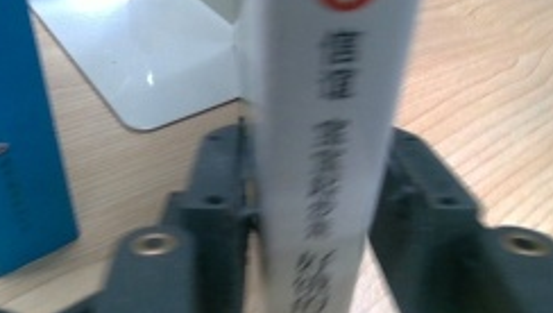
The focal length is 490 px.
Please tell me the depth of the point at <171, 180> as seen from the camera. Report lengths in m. 0.182 metres
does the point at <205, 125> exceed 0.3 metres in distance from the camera no
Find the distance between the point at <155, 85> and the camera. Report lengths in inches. 8.7 inches
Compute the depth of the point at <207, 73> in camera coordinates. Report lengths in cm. 23.1 centimetres
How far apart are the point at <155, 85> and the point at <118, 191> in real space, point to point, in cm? 6.4 centimetres
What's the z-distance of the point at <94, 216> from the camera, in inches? 6.5 inches
